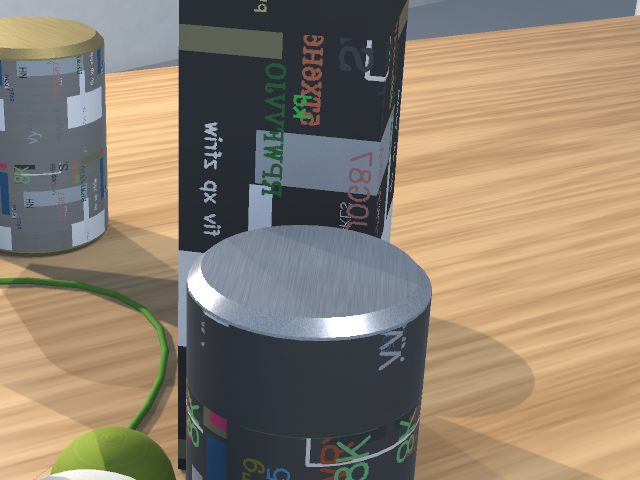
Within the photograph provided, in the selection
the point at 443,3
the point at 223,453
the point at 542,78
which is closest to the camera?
the point at 223,453

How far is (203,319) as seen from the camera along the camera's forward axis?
1.123ft

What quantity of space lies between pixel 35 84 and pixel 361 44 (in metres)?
0.253

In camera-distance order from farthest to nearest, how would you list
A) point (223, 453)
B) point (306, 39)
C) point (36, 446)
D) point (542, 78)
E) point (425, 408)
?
point (542, 78) → point (425, 408) → point (36, 446) → point (306, 39) → point (223, 453)

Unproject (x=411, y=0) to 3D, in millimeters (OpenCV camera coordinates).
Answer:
(386, -1012, 5029)

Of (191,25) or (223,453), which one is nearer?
(223,453)

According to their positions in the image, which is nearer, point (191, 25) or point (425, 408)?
point (191, 25)

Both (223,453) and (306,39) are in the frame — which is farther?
(306,39)

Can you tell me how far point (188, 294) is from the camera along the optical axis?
0.352 m

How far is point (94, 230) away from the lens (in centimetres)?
62.7

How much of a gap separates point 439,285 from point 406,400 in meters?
0.260

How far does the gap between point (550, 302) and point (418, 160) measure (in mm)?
210

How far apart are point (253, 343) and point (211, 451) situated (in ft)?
0.146

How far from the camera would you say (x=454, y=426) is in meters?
0.486

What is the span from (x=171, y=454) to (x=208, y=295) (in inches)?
5.35

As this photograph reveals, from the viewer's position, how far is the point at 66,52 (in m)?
0.579

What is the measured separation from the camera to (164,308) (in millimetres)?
570

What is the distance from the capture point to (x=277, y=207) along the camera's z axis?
0.400 metres

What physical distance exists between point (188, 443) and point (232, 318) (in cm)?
5.8

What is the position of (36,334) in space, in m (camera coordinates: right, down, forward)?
(-0.129, 0.043, 0.540)

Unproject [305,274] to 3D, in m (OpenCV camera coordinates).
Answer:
(-0.004, 0.010, 0.355)

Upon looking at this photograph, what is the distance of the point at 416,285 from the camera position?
13.83 inches

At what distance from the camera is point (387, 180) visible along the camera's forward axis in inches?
16.99
